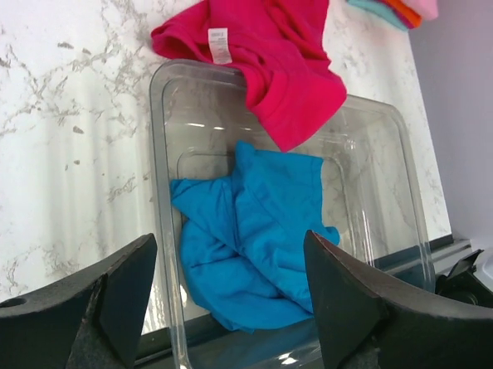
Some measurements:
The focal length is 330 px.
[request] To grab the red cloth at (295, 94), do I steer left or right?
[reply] From what I can see, right.
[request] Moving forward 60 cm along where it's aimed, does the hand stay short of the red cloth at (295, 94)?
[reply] No.
